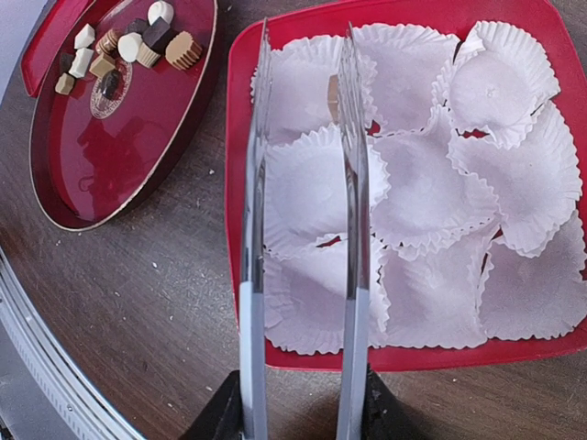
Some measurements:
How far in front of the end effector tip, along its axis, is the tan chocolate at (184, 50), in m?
0.183 metres
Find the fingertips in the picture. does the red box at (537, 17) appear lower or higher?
higher
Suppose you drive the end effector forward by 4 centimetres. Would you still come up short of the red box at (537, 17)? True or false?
true
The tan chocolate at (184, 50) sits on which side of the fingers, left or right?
left
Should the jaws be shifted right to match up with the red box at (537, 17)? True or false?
true
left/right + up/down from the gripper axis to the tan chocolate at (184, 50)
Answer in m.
left: 0.092 metres; up: 0.123 metres
